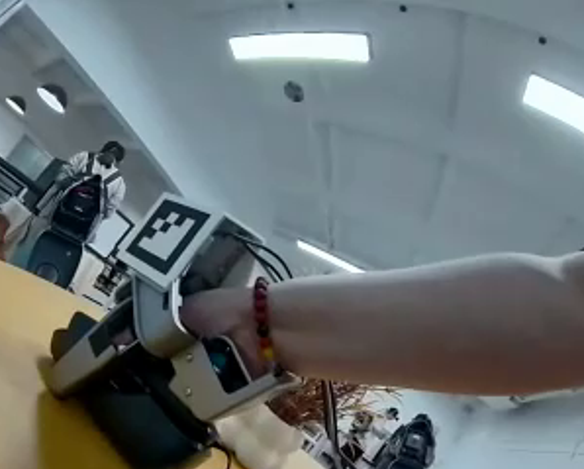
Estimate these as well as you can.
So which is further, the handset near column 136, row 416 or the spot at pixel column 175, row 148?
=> the spot at pixel column 175, row 148
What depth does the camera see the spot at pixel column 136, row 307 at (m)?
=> about 0.172 m
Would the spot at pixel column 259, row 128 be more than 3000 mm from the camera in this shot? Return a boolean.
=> true
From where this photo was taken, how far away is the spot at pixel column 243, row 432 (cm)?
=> about 29.5 cm
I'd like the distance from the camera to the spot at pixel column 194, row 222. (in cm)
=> about 20.3 cm
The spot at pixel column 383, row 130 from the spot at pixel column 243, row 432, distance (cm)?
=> about 362.7 cm
